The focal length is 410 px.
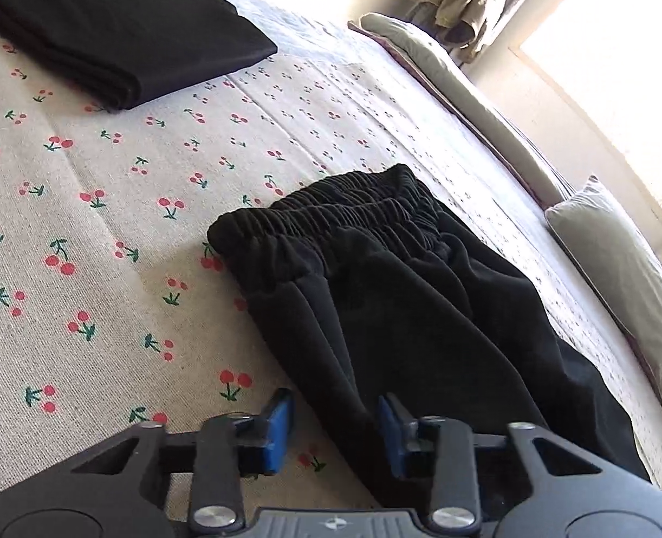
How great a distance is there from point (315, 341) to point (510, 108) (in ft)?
8.244

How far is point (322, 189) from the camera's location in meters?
0.274

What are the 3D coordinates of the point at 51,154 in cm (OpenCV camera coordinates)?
(-14.3, -6.2, 16.6)

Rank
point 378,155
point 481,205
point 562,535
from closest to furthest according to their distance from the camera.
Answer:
point 562,535 < point 378,155 < point 481,205

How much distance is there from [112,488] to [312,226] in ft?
0.575

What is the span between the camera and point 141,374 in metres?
0.136

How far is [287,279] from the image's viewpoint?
17.4 centimetres

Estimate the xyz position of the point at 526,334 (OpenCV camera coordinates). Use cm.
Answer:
(14.1, 4.5, 26.4)

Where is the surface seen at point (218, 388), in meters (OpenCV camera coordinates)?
(-0.045, 0.047, 0.152)

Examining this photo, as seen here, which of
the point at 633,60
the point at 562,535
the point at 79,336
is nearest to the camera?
the point at 562,535

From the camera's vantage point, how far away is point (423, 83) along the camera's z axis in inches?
40.76

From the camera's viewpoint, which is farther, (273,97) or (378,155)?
(378,155)

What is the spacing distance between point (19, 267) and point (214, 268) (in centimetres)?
9.4

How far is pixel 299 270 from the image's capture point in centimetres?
17.8

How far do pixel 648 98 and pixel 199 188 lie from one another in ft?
9.111

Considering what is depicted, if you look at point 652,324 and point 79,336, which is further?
point 652,324

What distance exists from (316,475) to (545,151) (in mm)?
2529

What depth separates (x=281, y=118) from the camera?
344 millimetres

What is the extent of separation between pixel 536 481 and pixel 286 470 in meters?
0.108

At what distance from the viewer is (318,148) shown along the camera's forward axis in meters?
0.346

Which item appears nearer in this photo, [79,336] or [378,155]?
[79,336]

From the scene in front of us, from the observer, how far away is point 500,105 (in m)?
2.193

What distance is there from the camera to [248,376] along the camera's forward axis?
0.165 m
